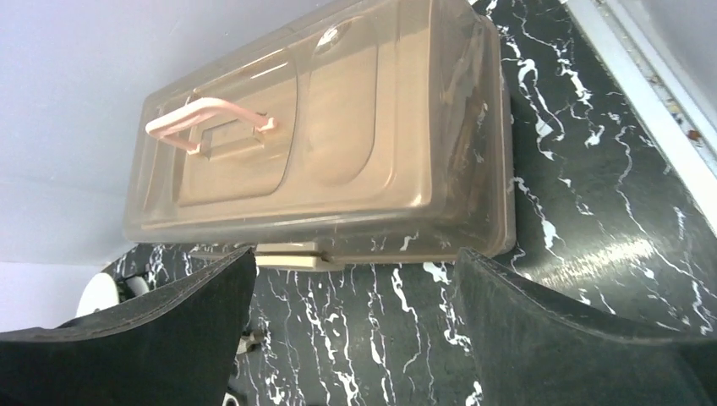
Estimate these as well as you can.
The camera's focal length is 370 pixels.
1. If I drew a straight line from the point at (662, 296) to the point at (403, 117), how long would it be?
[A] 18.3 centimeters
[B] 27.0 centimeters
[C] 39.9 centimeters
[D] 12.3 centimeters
[B] 27.0 centimeters
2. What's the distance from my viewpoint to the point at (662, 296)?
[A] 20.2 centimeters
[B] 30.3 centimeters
[B] 30.3 centimeters
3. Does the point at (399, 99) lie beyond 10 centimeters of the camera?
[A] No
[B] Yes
[B] Yes
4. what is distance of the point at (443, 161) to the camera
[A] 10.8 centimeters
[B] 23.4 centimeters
[B] 23.4 centimeters
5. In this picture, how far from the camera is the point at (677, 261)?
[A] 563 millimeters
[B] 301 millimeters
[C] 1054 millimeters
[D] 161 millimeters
[B] 301 millimeters
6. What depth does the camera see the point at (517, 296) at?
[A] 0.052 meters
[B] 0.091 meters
[B] 0.091 meters
